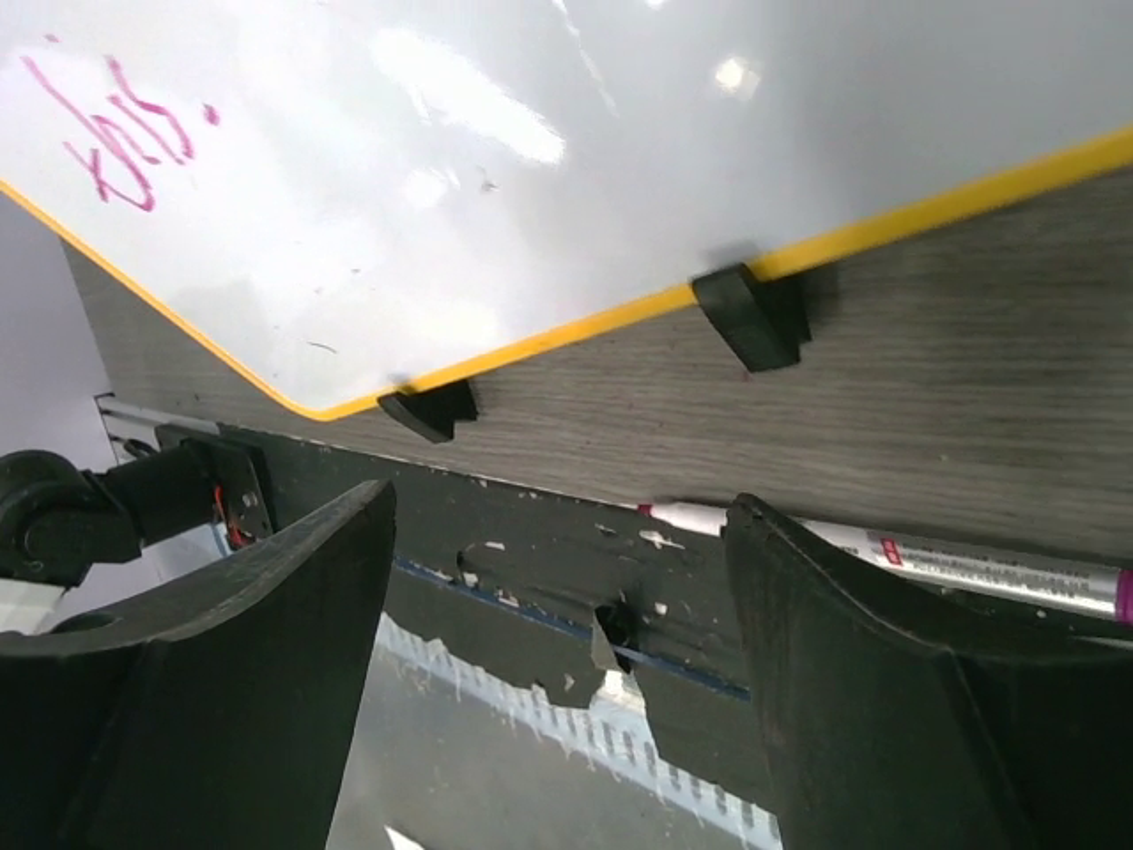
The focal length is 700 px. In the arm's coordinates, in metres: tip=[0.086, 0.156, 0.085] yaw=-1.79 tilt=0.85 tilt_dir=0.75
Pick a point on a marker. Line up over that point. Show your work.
Marker: pixel (1048, 583)
Spot straight below the gripper: (740, 406)
Error right in the picture ≈ 0.082 m
Error up in the picture ≈ -0.021 m
Picture right, in the arm's axes = (cos(yaw), sin(yaw)) = (cos(-1.79), sin(-1.79)) = (-0.217, -0.976)
Picture up, in the arm's axes = (-sin(yaw), cos(yaw)) = (0.976, -0.217)
Move = error right · picture right + error up · picture up = 0.082 · (-0.217, -0.976) + (-0.021) · (0.976, -0.217) = (-0.038, -0.075) m
New position = tip + move = (0.086, 0.156) + (-0.038, -0.075) = (0.048, 0.081) m
Length of the move = √((-0.038)² + (-0.075)²) = 0.084 m
Already lined up (within 0.02 m)? 0.084 ≥ 0.02, so no
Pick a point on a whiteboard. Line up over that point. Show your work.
Whiteboard: pixel (376, 199)
Spot straight below the gripper: (740, 406)
Error right in the picture ≈ -0.080 m
Error up in the picture ≈ 0.056 m
Picture right, in the arm's axes = (cos(yaw), sin(yaw)) = (cos(-1.79), sin(-1.79)) = (-0.217, -0.976)
Picture up, in the arm's axes = (-sin(yaw), cos(yaw)) = (0.976, -0.217)
Move = error right · picture right + error up · picture up = -0.080 · (-0.217, -0.976) + 0.056 · (0.976, -0.217) = (0.072, 0.066) m
New position = tip + move = (0.086, 0.156) + (0.072, 0.066) = (0.158, 0.222) m
Length of the move = √(0.072² + 0.066²) = 0.098 m
Already lined up (within 0.02 m)? 0.098 ≥ 0.02, so no
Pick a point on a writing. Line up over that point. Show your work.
Writing: pixel (144, 137)
Spot straight below the gripper: (740, 406)
Error right in the picture ≈ -0.152 m
Error up in the picture ≈ 0.070 m
Picture right, in the arm's axes = (cos(yaw), sin(yaw)) = (cos(-1.79), sin(-1.79)) = (-0.217, -0.976)
Picture up, in the arm's axes = (-sin(yaw), cos(yaw)) = (0.976, -0.217)
Move = error right · picture right + error up · picture up = -0.152 · (-0.217, -0.976) + 0.070 · (0.976, -0.217) = (0.101, 0.133) m
New position = tip + move = (0.086, 0.156) + (0.101, 0.133) = (0.187, 0.289) m
Length of the move = √(0.101² + 0.133²) = 0.167 m
Already lined up (within 0.02 m)? 0.167 ≥ 0.02, so no
